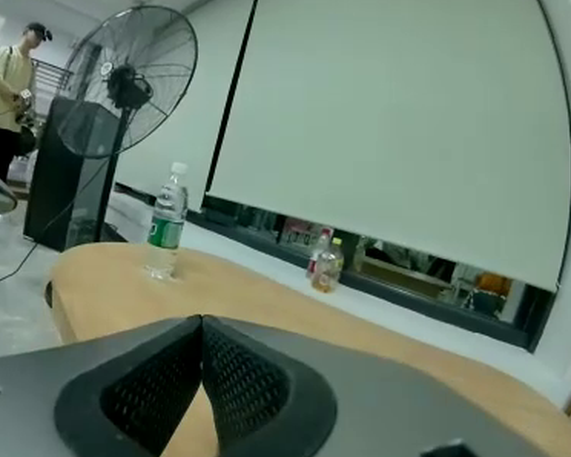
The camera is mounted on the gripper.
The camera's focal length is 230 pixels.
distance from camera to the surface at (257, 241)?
about 4.4 ft
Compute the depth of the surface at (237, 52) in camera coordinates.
about 4.4 ft
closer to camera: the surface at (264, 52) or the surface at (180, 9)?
the surface at (264, 52)
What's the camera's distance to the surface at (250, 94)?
about 4.2 ft
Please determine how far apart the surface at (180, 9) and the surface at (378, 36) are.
about 7.3 ft
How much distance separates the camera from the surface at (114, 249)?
about 1.5 ft
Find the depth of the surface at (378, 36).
about 3.1 ft
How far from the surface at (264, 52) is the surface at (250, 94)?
about 1.0 ft
